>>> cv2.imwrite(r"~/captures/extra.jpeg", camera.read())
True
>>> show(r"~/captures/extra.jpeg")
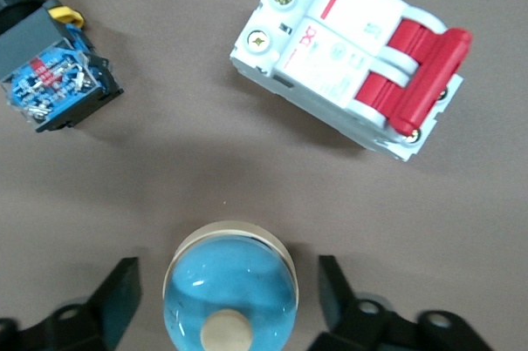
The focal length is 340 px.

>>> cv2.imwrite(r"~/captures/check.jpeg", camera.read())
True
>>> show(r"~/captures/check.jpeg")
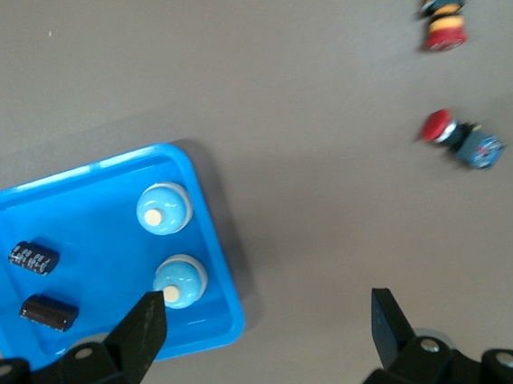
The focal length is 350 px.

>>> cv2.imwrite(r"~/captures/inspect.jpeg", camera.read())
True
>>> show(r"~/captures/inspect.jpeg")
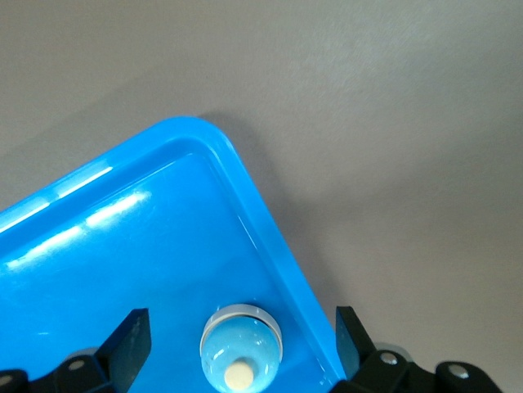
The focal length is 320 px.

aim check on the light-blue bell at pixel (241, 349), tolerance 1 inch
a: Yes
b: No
b

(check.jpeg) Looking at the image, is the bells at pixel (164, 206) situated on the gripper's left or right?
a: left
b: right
a

